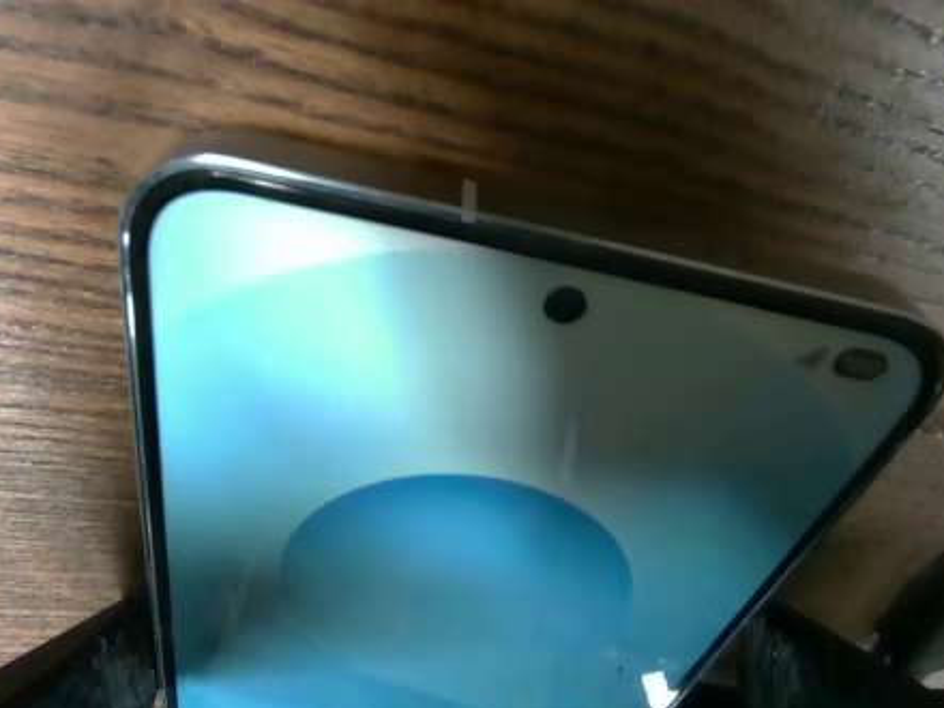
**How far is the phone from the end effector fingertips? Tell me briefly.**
0.038 metres away.

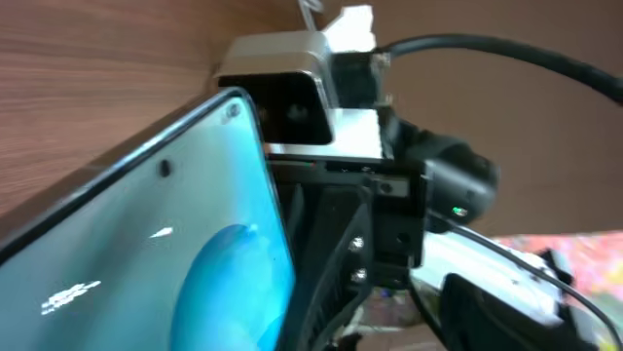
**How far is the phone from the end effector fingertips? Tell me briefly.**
0.049 metres away.

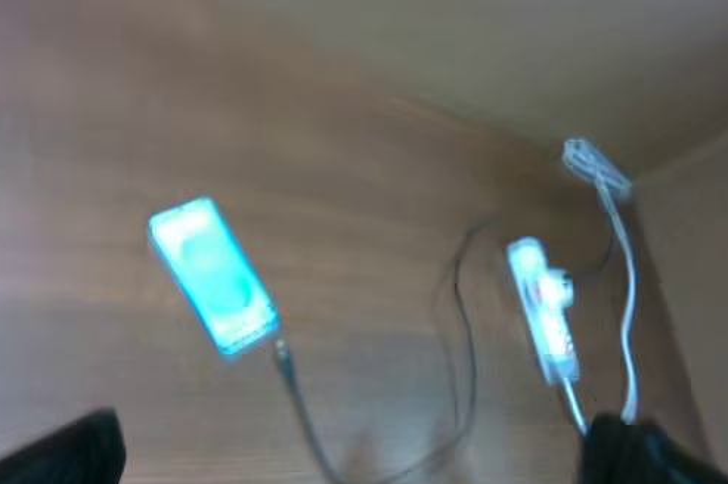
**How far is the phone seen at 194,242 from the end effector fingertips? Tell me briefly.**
0.415 metres away.

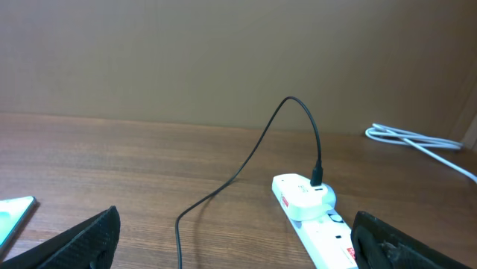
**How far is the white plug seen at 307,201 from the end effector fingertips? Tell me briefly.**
0.248 metres away.

